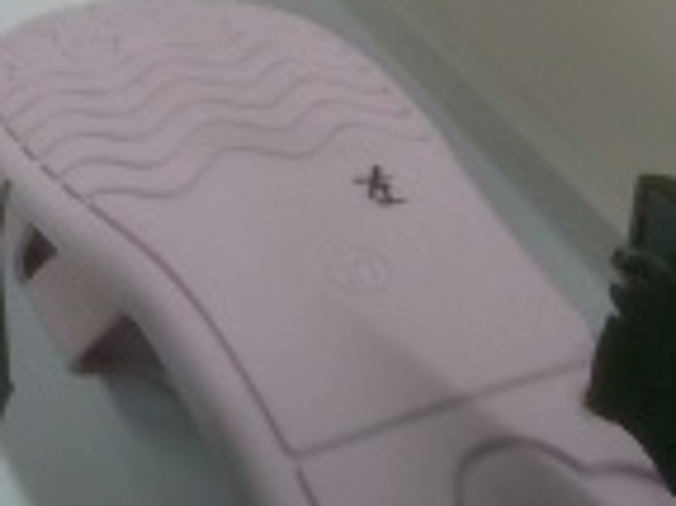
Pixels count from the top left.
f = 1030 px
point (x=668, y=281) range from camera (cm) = 9.6
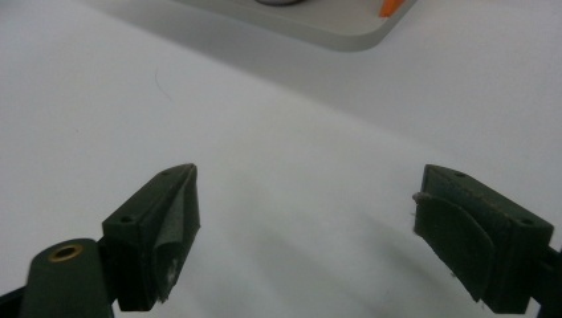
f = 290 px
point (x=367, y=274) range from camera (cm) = 11.2
